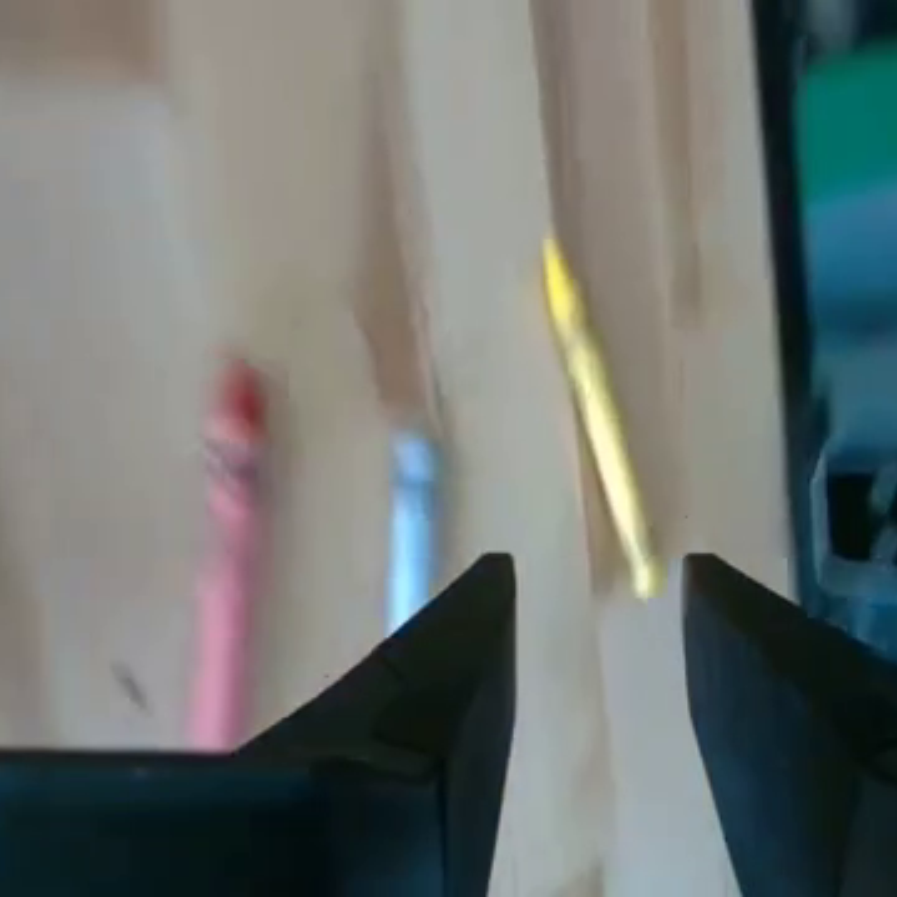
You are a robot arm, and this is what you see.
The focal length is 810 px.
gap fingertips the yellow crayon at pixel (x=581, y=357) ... 10.5 cm
